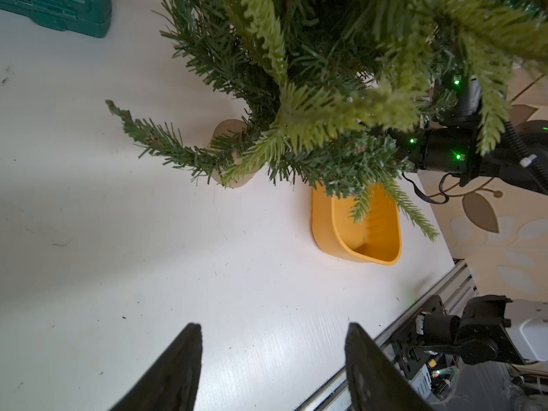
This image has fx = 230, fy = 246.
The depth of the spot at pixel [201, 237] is 29.2 cm.
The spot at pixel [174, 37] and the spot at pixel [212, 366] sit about 29.5 cm from each other.
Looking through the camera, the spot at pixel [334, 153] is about 13.5 cm away.
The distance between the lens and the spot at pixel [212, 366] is 25.8 cm.
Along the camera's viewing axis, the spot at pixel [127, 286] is 24.0 cm out.
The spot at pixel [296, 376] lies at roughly 30.4 cm from the camera.
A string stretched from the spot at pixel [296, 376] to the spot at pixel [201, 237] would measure 21.4 cm.
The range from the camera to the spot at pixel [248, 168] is 14.9 cm.
